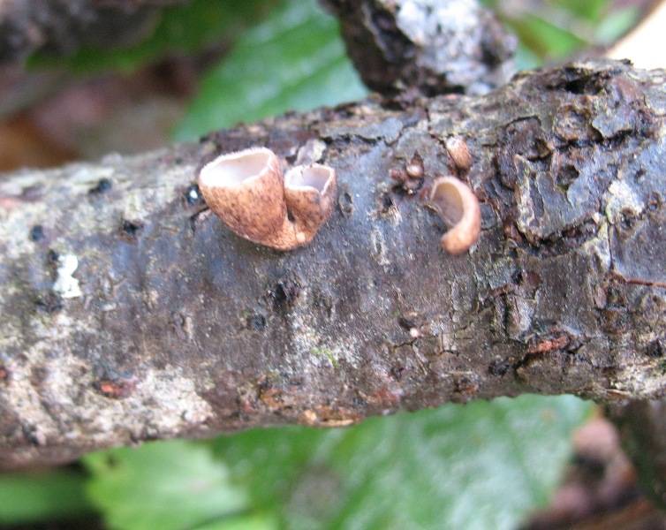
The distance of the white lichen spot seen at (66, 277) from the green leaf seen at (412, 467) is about 6.6 centimetres.
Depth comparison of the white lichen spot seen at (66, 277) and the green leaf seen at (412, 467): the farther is the green leaf.
